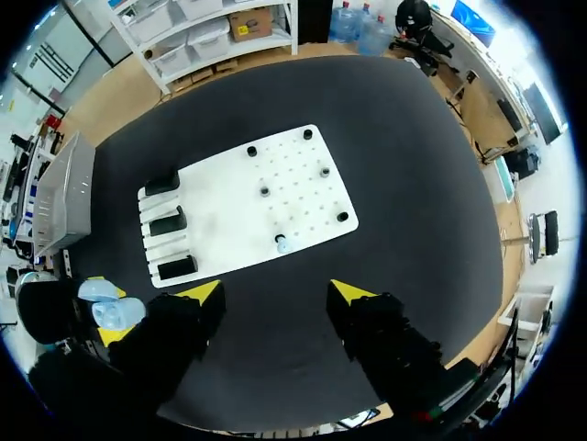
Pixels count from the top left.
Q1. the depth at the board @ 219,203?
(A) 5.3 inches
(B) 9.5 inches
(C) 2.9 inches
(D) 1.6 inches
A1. (B)

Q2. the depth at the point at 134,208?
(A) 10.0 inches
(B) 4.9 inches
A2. (A)

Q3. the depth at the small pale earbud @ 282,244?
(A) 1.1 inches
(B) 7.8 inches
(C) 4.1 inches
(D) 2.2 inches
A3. (B)

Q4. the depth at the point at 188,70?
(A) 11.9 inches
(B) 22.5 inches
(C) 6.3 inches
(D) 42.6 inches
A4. (D)

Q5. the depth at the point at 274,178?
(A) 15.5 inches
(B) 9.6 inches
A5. (B)

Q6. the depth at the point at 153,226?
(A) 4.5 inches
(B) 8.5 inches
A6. (B)

